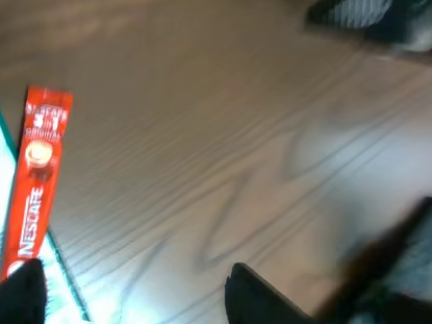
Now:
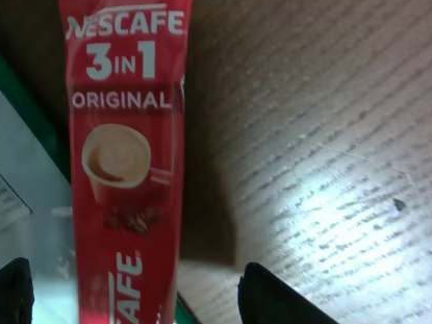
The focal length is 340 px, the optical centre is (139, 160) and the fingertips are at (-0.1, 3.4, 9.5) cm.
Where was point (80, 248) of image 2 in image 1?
[17, 184]
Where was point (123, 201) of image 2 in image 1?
[38, 169]
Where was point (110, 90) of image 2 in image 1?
[41, 129]
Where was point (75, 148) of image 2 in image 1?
[23, 147]
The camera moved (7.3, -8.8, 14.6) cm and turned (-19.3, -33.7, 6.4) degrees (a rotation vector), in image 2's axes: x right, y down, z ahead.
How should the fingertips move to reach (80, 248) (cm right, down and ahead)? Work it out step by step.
In image 1: (17, 184)
Lens distortion: small
Corrected for the turn = (17, 184) rotated by (19.3, 33.7, -6.4) degrees = (221, 67)
Disparity in y = 67 − 248 = -181 px
Pixels from centre = 67 − 160 = -93 px
Depth = (focal length × move down − pixels from centre × move ahead) / disparity = (340 × (-8.8) − (-93) × 14.6) / (-181) = (-2992 − (-1357.8)) / (-181) = -1634.2 / (-181) = 9.0 cm
Right of the camera = (x − centre x) × depth / focal length = (80 − 139) × 9.0 / 340 = -1.6 cm
Down from the camera = (y − centre y) × depth / focal length = (248 − 160) × 9.0 / 340 = 2.3 cm
From the fingertips = (right, down, depth) − fingertips = (-1.6, 2.3, 9.0) − (-0.1, 3.4, 9.5) = (-1.5, -1.1, -0.5) cm
Between the fingers? maybe
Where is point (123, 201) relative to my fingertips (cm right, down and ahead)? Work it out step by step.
In image 1: (38, 169)
Lens distortion: small
Corrected for the turn = (38, 169) rotated by (19.3, 33.7, -6.4) degrees = (240, 48)
Disparity in y = 48 − 201 = -153 px
Pixels from centre = 48 − 160 = -112 px
Depth = (focal length × move down − pixels from centre × move ahead) / disparity = (340 × (-8.8) − (-112) × 14.6) / (-153) = (-2992 − (-1635.2)) / (-153) = -1356.8 / (-153) = 8.9 cm
Right of the camera = (x − centre x) × depth / focal length = (123 − 139) × 8.9 / 340 = -0.4 cm
Down from the camera = (y − centre y) × depth / focal length = (201 − 160) × 8.9 / 340 = 1.1 cm
From the fingertips = (right, down, depth) − fingertips = (-0.4, 1.1, 8.9) − (-0.1, 3.4, 9.5) = (-0.3, -2.3, -0.6) cm
Between the fingers? no
